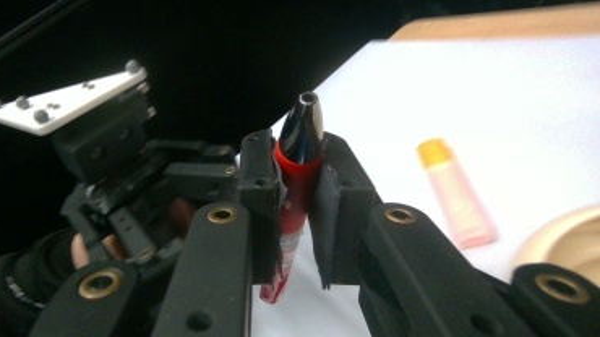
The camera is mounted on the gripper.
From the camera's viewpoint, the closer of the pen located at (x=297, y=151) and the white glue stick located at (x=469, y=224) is the pen.
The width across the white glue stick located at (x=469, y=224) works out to 28 mm.
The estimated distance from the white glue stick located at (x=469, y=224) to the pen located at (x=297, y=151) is 228 mm.
